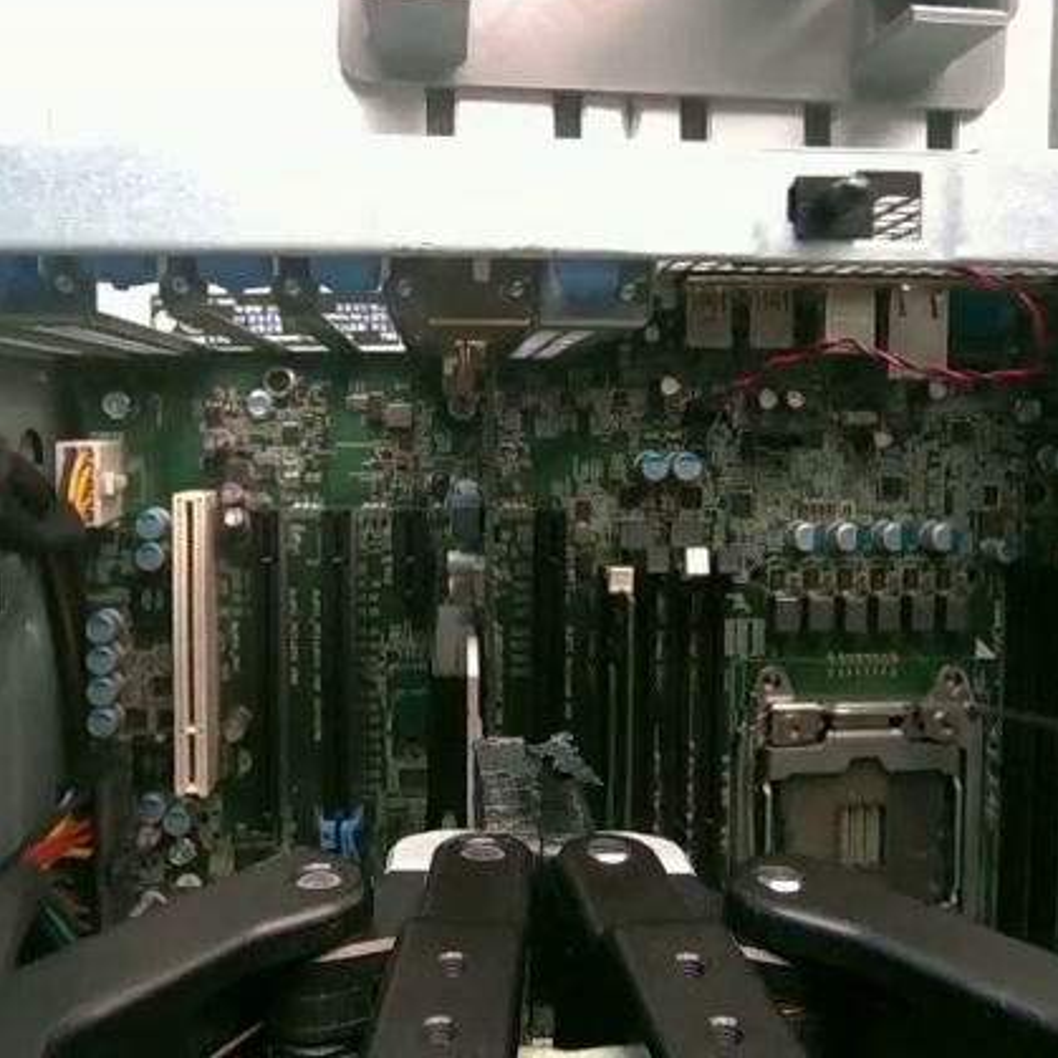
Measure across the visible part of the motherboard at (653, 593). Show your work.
Real size ≈ 27.3 cm
Endpoints: (90, 589), (1004, 597)
Apparent size = √((1004 − 90)² + (597 − 589)²) = 914 px
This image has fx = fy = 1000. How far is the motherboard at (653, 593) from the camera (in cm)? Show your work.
Depth = focal length × real size / apparent size = 1000 × 27.3 / 914 = 29.9 cm
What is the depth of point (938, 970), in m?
0.086
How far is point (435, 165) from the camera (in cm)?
14.0
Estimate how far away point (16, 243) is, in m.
0.139
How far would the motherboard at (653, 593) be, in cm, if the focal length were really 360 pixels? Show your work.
Depth = focal length × real size / apparent size = 360 × 27.3 / 914 = 10.8 cm
